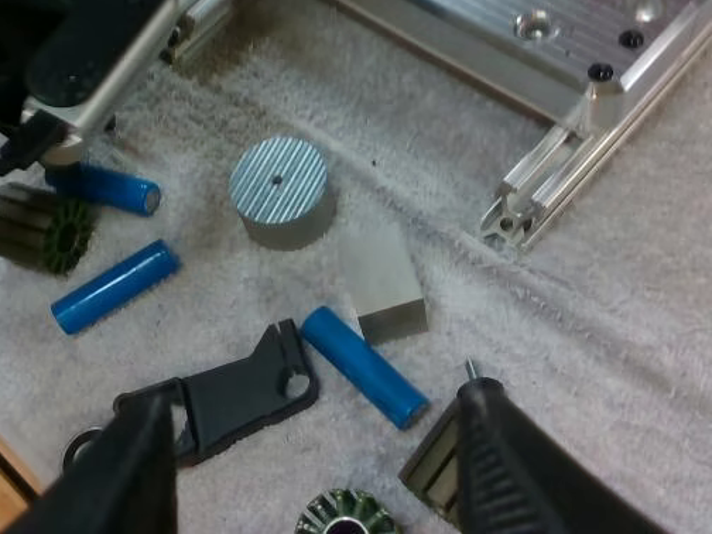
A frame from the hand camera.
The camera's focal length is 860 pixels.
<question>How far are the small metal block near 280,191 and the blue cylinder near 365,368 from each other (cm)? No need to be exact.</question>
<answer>Looks like 9 cm.</answer>
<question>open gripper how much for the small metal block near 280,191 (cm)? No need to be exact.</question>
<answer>I'd say 5 cm.</answer>
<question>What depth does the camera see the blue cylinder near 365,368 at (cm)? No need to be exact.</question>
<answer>38 cm, roughly.</answer>
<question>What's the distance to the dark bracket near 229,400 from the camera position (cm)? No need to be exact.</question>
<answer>I'd say 39 cm.</answer>
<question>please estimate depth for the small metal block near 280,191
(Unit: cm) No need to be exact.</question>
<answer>Its depth is about 42 cm.</answer>
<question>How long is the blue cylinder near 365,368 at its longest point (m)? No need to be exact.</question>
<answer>Roughly 0.07 m at its longest.</answer>
